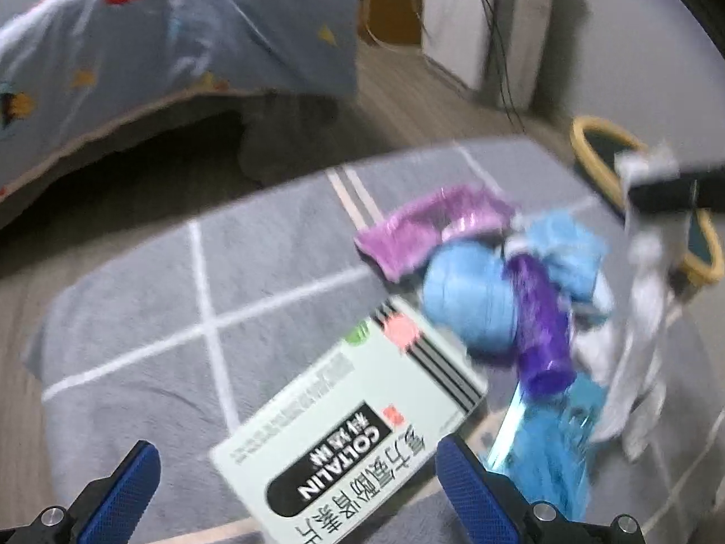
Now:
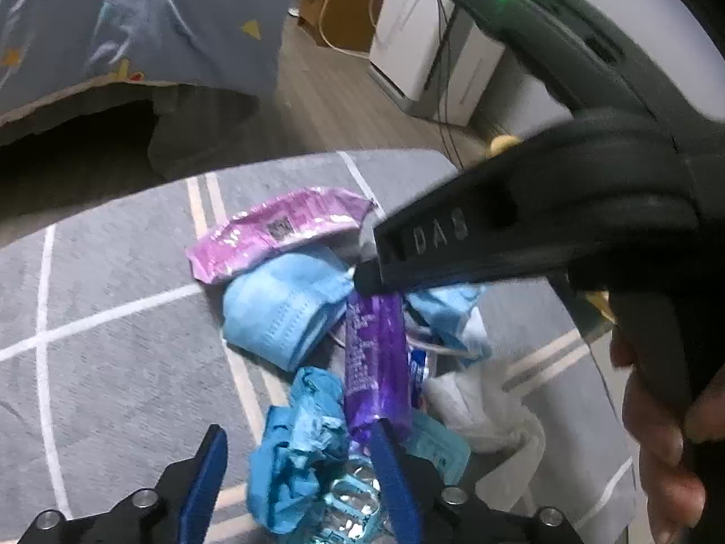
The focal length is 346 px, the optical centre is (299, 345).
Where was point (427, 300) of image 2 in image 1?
[563, 269]
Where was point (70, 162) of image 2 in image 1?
[155, 177]
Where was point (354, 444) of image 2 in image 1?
[531, 394]
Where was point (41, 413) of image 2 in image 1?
[220, 398]
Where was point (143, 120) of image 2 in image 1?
[228, 131]
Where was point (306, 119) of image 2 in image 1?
[382, 118]
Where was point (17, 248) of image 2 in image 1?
[158, 246]
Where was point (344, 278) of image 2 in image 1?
[496, 261]
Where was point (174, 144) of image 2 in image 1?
[264, 151]
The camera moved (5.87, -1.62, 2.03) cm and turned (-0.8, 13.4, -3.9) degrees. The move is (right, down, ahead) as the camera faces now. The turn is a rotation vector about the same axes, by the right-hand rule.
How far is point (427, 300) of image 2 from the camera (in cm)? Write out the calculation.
Match in image 1: (563, 269)
Lens distortion: too large to triangulate
Depth: about 19.2 cm
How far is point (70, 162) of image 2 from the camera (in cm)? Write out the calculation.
Match in image 1: (155, 177)
Lens distortion: too large to triangulate
Depth: about 55.5 cm
